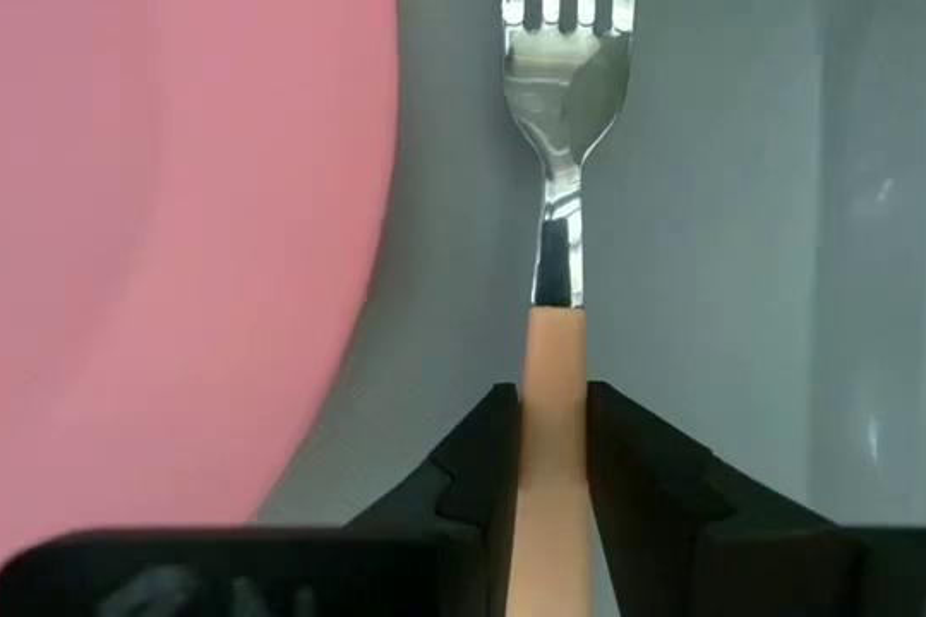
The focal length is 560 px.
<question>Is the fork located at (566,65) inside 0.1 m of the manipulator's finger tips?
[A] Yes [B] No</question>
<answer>A</answer>
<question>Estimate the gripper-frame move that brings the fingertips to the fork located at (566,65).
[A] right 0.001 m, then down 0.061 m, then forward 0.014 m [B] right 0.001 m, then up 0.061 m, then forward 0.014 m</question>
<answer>B</answer>
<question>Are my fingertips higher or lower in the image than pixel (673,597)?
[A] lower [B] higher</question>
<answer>B</answer>
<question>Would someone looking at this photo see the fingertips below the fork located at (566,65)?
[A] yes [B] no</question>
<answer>A</answer>
